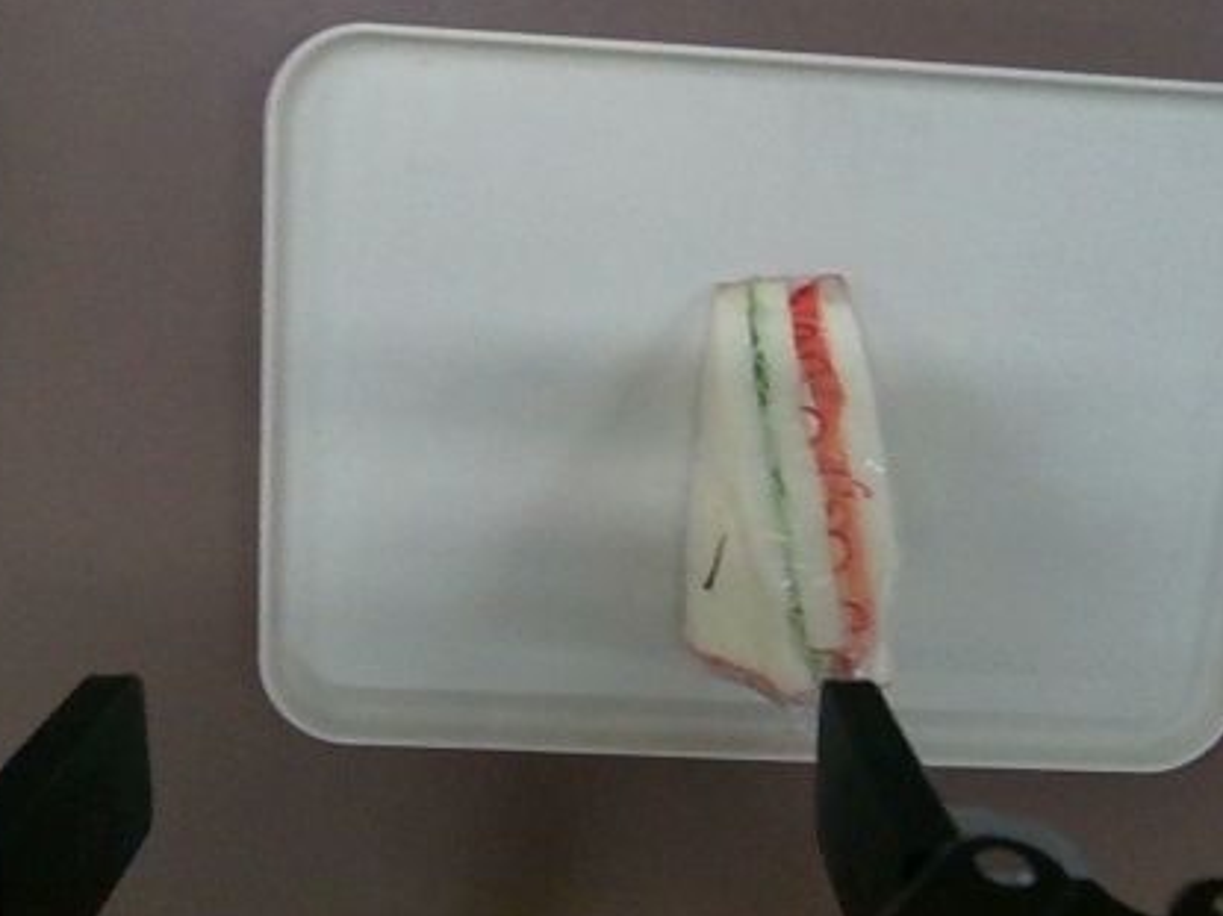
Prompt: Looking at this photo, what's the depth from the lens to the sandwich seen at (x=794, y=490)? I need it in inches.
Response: 14.8 in.

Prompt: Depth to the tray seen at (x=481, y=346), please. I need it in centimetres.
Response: 41.7 cm.

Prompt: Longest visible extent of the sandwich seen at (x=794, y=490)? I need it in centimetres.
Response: 14.5 cm.

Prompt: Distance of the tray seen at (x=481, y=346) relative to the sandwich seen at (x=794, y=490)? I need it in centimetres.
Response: 12.3 cm.

